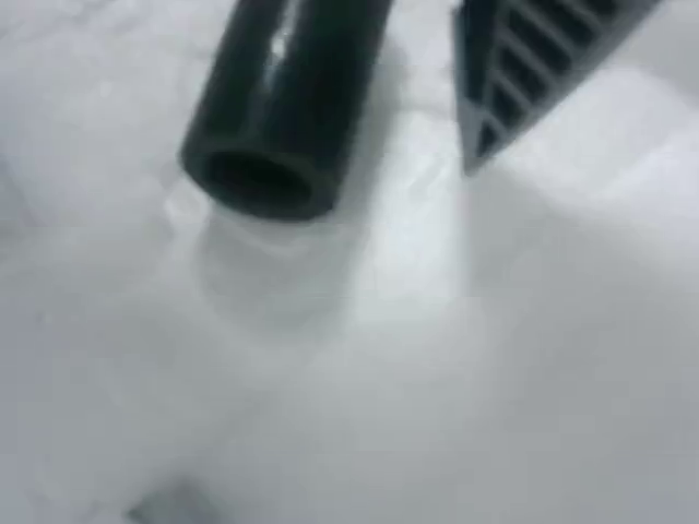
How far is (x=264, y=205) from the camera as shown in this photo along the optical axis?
115 mm

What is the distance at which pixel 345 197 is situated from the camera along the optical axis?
121 mm

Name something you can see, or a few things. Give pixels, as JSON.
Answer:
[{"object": "black sleeve", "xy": [284, 109]}]
